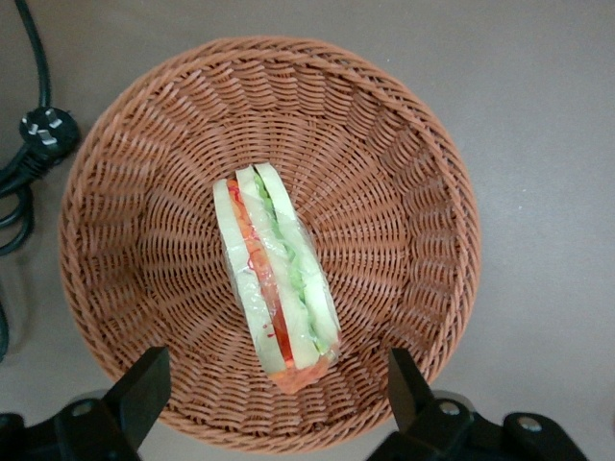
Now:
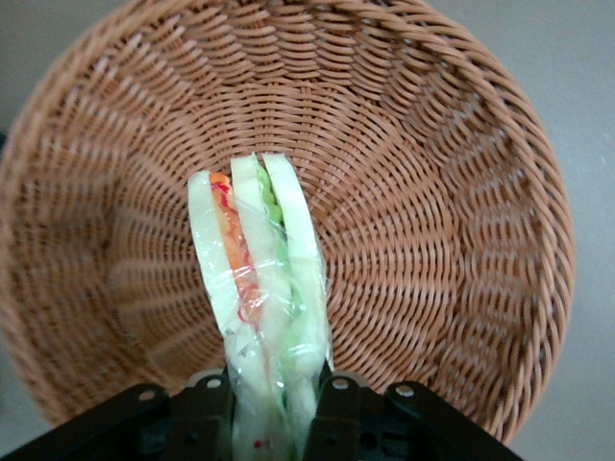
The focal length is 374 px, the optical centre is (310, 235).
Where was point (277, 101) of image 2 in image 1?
[289, 128]
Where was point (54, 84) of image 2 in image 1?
[132, 97]
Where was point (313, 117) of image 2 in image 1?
[315, 145]
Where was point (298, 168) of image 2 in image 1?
[298, 181]
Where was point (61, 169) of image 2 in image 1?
[122, 155]
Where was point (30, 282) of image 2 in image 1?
[87, 236]
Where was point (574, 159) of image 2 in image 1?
[500, 203]
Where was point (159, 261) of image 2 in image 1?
[183, 234]
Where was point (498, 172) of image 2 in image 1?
[439, 206]
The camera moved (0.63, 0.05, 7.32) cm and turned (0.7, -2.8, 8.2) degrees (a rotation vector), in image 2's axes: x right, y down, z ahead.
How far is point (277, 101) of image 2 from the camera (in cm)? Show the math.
Same point in image 1: (289, 128)
Lens distortion: small
Corrected for the turn = (289, 128) rotated by (-0.7, 2.8, -8.2) degrees = (293, 136)
Disparity in y = 136 − 101 = 35 px
Pixels from centre = 136 − 235 = -99 px
Depth = (focal length × move down − pixels from centre × move ahead) / disparity = (374 × 0.05 − (-99) × 7.32) / 35 = (18.7 − (-724.68)) / 35 = 743.38 / 35 = 21.2 cm
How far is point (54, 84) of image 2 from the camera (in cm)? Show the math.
Same point in image 1: (132, 97)
Lens distortion: small
Corrected for the turn = (132, 97) rotated by (-0.7, 2.8, -8.2) degrees = (138, 130)
Disparity in x = 138 − 54 = 84 px
Pixels from centre = 138 − 310 = -172 px
Depth = (focal length × move right − pixels from centre × move ahead) / disparity = (374 × 0.63 − (-172) × 7.32) / 84 = (235.62 − (-1259.04)) / 84 = 1494.66 / 84 = 17.8 cm
